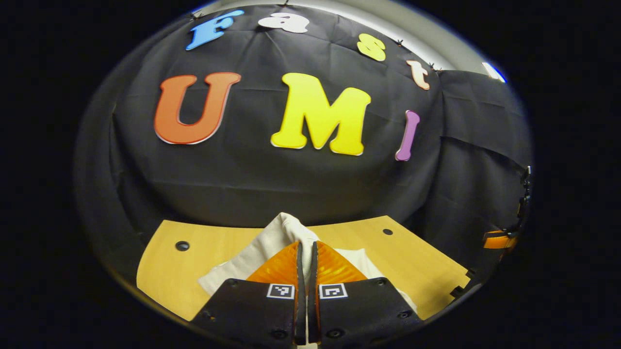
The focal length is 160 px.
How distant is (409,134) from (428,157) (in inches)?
11.06

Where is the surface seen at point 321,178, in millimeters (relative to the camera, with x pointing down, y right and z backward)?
(1, 46, -557)

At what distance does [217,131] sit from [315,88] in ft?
1.17

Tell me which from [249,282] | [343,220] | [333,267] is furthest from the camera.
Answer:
[343,220]

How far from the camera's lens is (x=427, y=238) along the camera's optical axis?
736 millimetres

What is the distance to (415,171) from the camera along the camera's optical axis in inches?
28.55

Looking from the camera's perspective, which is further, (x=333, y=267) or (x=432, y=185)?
(x=432, y=185)

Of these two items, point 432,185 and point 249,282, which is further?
point 432,185

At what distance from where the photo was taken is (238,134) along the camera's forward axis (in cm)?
42.4

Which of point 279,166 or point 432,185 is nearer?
point 279,166

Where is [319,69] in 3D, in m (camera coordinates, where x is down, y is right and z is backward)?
(-0.443, 0.039, -0.425)

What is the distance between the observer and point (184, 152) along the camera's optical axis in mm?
374

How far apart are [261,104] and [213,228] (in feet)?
1.65

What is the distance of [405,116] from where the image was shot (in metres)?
0.60

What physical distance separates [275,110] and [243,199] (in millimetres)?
348

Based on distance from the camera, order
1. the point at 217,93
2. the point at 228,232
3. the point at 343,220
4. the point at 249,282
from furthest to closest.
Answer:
the point at 343,220
the point at 228,232
the point at 217,93
the point at 249,282

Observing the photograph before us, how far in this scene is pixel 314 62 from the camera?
41.0 cm

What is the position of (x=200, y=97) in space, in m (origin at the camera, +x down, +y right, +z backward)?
(-0.293, -0.349, -0.342)

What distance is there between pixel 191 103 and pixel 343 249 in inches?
29.55

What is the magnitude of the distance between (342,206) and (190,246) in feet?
1.97

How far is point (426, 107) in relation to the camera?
2.023 feet

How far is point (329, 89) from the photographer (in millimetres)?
461

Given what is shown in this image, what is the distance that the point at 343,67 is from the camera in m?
0.44
